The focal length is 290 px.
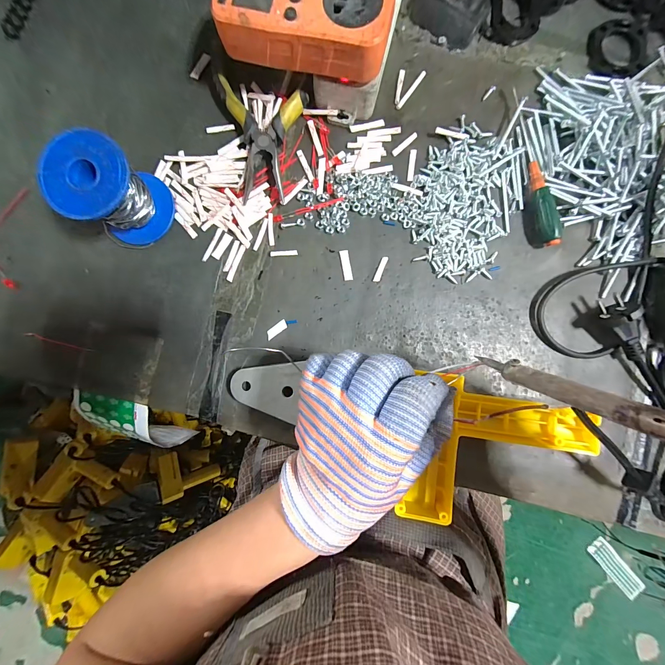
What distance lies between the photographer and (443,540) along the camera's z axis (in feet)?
0.928

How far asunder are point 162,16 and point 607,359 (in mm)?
522

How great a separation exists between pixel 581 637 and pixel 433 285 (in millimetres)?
1485

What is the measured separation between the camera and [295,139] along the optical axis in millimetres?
271

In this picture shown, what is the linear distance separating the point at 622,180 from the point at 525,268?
0.108m

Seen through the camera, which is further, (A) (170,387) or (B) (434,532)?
(B) (434,532)

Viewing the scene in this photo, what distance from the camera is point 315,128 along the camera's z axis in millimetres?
267

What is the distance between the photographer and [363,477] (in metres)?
0.148

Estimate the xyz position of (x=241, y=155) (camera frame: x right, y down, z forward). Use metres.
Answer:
(-0.084, -0.163, 0.269)

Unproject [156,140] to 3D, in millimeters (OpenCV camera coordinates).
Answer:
(-169, -185, 281)

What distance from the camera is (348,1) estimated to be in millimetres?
207

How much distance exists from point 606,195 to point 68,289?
48.4 centimetres

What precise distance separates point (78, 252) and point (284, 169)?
0.662ft

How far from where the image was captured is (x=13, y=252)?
266 mm

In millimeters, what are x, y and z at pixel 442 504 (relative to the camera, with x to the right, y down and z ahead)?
(90, 141, 240)

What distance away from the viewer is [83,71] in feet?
0.925

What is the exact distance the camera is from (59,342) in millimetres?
261

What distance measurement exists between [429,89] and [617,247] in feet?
0.733

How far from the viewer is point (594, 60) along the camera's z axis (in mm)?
276
